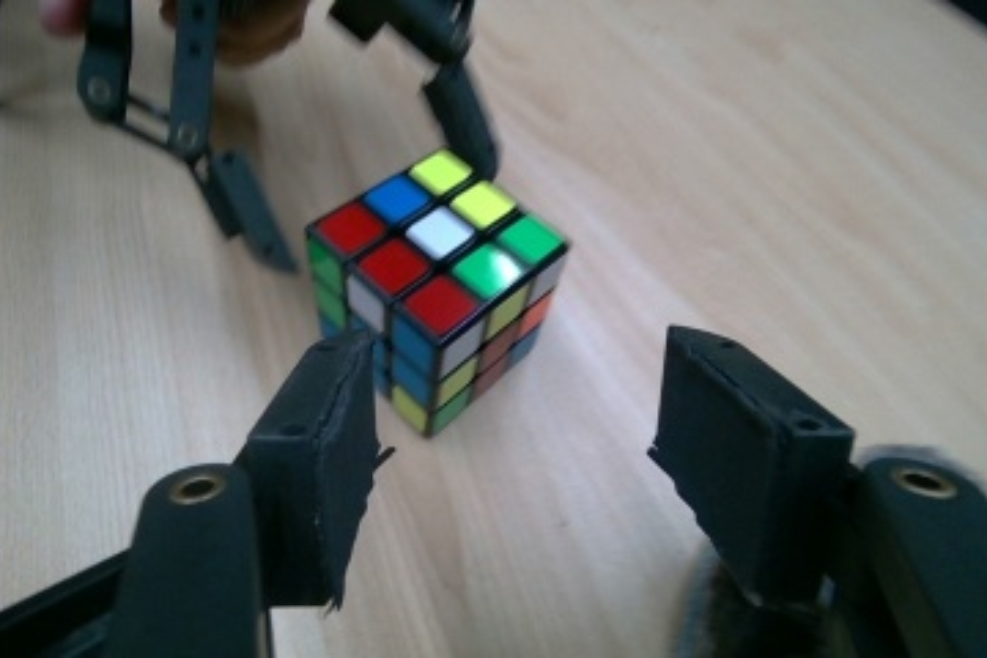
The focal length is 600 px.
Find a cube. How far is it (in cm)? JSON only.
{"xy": [437, 289], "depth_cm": 16.0}
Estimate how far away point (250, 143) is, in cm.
26.7
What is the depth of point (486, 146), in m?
0.20
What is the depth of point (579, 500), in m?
0.19
